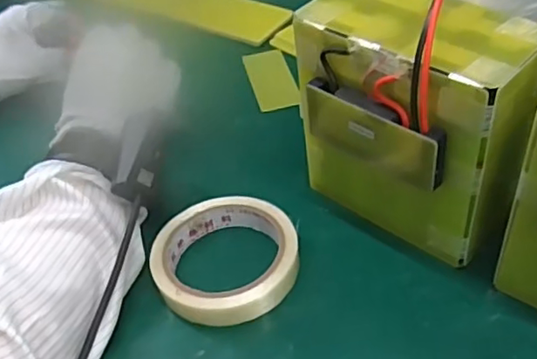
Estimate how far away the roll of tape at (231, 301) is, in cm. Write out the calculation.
Edges: (149, 261), (299, 261)
Actual span: about 10.4 cm
Span in the image = 299 - 149 = 150 px
Focal length: about 580 px
Distance = focal length * actual span / span in the image = 580 * 10.4 / 150 = 40.2 cm
